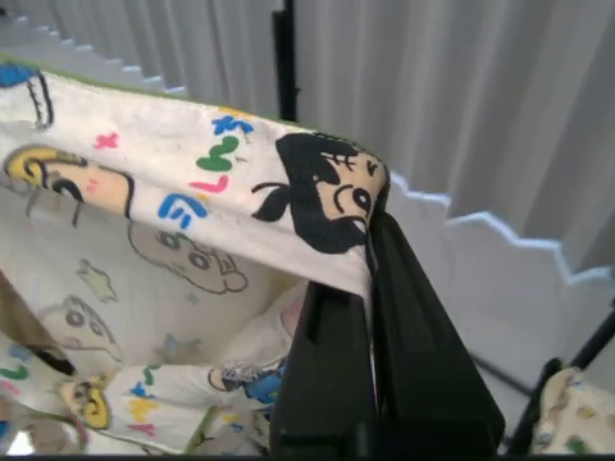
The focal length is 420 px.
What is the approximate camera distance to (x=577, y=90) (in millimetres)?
1008

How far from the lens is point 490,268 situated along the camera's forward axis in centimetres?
125.6

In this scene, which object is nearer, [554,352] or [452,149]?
[554,352]

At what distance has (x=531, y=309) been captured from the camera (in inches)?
44.89

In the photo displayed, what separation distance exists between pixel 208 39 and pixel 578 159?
1462 millimetres

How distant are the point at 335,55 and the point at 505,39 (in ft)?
1.916

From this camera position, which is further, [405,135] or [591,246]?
[405,135]

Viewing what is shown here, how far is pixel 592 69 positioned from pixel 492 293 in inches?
24.88

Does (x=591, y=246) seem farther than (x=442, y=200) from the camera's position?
No

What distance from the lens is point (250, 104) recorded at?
1814 mm

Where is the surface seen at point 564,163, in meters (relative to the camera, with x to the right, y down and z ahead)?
(0.715, -0.188, 1.124)

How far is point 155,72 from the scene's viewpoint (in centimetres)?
214.2

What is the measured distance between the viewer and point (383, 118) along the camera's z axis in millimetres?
1466

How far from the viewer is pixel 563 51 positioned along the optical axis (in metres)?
0.993

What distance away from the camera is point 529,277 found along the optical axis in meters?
1.223

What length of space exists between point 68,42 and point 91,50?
278mm

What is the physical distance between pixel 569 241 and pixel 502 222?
20.8cm

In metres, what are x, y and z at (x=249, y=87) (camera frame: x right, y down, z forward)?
(-0.250, -0.607, 1.767)

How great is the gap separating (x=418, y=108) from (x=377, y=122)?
0.589ft

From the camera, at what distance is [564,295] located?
1.171 m

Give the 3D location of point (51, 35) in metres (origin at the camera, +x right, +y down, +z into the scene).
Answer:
(-1.659, -1.268, 2.713)
